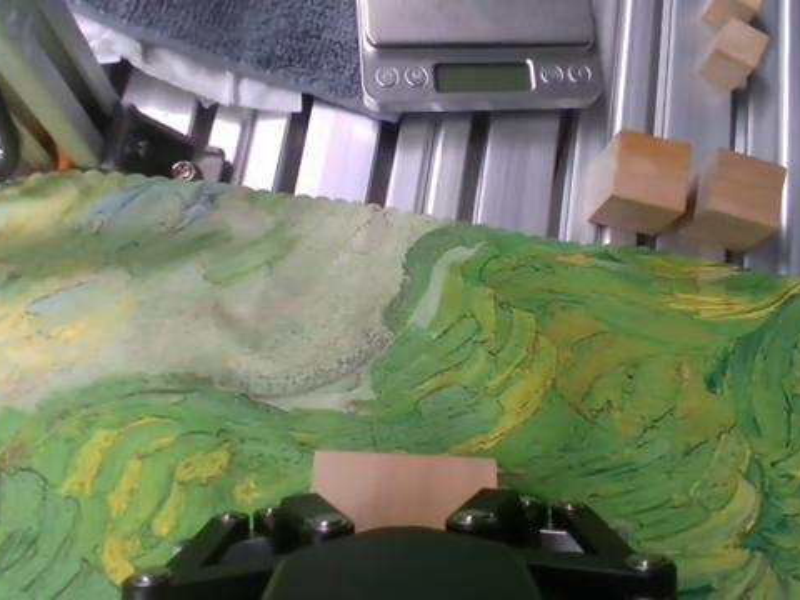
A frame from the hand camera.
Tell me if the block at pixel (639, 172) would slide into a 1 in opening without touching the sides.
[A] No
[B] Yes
A
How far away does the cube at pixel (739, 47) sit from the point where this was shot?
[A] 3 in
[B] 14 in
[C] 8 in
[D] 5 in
B
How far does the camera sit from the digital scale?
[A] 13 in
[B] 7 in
A
